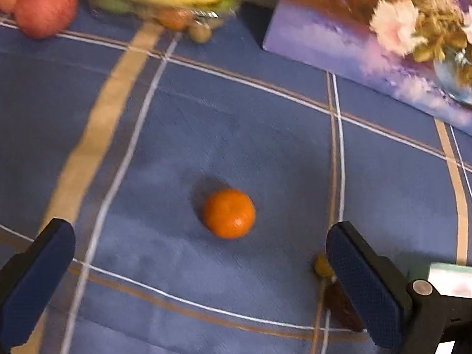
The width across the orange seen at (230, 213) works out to 3.8 centimeters.
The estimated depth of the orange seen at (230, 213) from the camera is 21.3 centimeters.
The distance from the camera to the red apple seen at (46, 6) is 27.7 centimeters.
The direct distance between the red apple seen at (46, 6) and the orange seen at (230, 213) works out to 27.7 centimeters.
